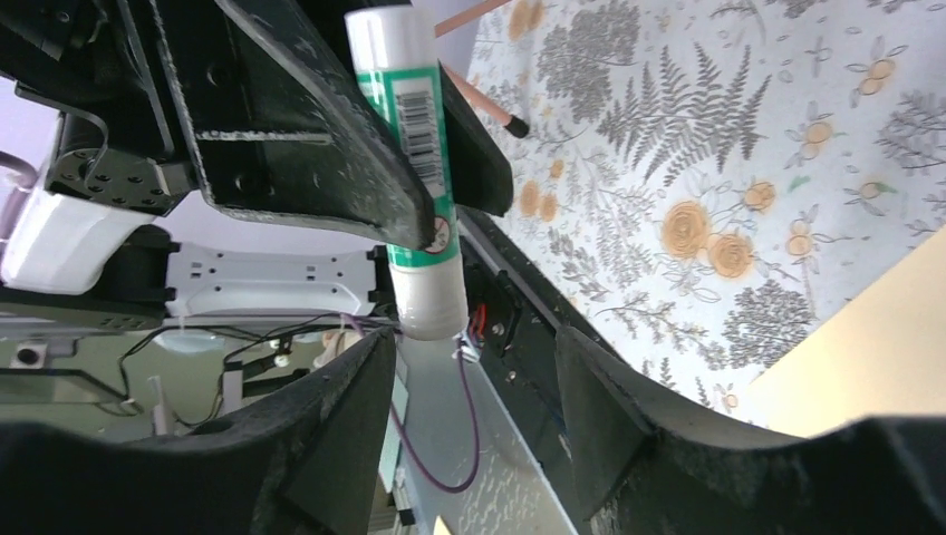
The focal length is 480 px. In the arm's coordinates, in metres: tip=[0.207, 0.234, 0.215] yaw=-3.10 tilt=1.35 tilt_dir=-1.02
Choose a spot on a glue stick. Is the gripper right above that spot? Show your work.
Glue stick: at (392, 44)
Where the gripper would land: (860, 332)
Offset right in the image: about 0.045 m, ignoring height (the point only appears left of the landing spot because of the viewpoint)
Offset up in the image: about 0.060 m
Image right, in the arm's axes = (cos(yaw), sin(yaw)) = (cos(-3.10), sin(-3.10)) = (-0.999, -0.042)
Image up, in the arm's axes = (-sin(yaw), cos(yaw)) = (0.042, -0.999)
Move = offset right * image right + offset up * image up = 0.045 * (-0.999, -0.042) + 0.060 * (0.042, -0.999) = (-0.042, -0.062) m
Goal = tip + move = (0.207, 0.234) + (-0.042, -0.062) = (0.165, 0.172) m
Distance to move = sqrt((-0.042)^2 + (-0.062)^2) = 0.075 m
Lined up (within 0.02 m)? 0.075 >= 0.02, so no
